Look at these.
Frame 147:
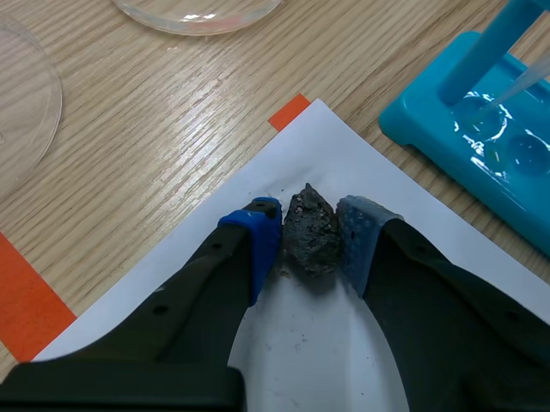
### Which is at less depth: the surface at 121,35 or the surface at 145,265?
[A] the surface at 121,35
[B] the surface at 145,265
[B] the surface at 145,265

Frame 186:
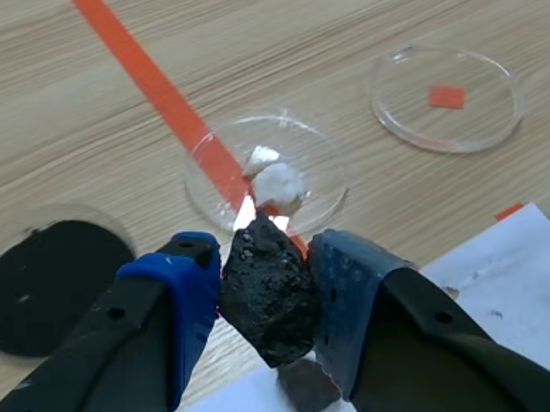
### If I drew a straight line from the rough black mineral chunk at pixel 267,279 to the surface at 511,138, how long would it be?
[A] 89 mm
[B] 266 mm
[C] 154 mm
[B] 266 mm

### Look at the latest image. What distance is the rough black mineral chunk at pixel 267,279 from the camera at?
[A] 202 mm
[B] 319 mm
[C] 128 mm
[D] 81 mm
[C] 128 mm

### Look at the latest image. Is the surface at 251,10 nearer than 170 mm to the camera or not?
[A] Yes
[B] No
[B] No

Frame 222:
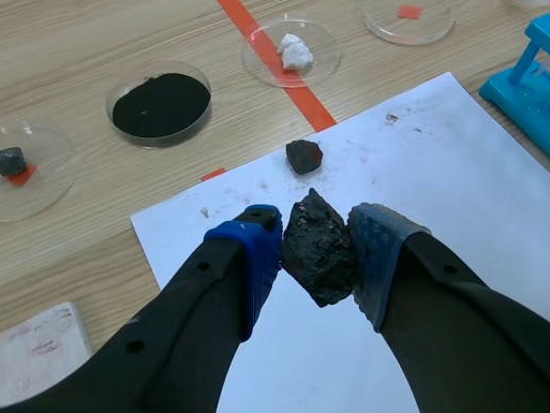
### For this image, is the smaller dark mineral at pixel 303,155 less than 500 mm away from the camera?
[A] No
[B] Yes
[B] Yes

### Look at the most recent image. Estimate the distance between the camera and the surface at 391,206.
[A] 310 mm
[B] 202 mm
[A] 310 mm

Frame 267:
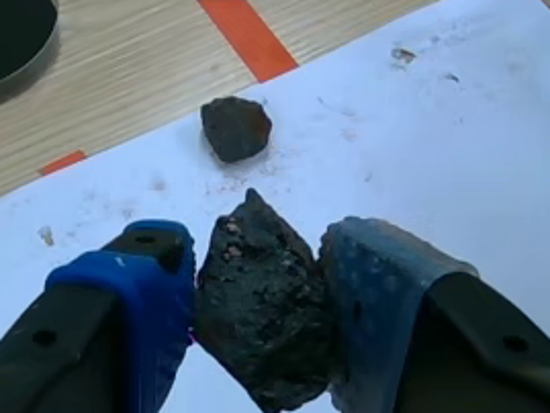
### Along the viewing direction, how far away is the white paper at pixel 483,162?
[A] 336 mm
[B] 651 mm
[A] 336 mm

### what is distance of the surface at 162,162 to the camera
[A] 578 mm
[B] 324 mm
[B] 324 mm

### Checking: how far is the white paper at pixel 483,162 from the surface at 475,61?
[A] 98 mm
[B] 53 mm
[B] 53 mm

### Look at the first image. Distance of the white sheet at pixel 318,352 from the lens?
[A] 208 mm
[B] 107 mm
[B] 107 mm

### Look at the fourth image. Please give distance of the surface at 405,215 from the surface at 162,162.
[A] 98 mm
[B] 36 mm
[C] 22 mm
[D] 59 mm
[A] 98 mm

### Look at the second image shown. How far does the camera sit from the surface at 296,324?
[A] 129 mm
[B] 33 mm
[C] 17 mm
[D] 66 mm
[A] 129 mm

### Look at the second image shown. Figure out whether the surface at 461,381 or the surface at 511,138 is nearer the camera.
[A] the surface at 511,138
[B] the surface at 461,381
[B] the surface at 461,381

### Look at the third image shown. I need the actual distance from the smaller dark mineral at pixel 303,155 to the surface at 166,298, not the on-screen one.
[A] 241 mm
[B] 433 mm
[A] 241 mm

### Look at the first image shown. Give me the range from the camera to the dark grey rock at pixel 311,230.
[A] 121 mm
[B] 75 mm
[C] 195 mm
[A] 121 mm

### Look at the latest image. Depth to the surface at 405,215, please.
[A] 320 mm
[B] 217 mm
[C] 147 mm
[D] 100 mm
[A] 320 mm

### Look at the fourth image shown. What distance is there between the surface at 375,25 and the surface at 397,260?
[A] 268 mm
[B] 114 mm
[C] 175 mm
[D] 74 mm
[A] 268 mm

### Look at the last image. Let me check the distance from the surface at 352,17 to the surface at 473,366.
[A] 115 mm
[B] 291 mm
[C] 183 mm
[B] 291 mm

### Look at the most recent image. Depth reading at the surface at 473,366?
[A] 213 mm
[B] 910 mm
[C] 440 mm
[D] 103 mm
[D] 103 mm

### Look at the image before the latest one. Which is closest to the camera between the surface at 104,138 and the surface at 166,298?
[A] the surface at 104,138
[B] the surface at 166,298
[B] the surface at 166,298

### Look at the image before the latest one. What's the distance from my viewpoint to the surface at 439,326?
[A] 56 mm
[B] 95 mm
[B] 95 mm

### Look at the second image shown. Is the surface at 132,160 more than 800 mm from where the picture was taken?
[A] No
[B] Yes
[A] No

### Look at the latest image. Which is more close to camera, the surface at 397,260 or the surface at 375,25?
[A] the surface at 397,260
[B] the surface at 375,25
[A] the surface at 397,260

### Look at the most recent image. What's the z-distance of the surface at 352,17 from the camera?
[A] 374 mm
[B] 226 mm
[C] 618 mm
[A] 374 mm

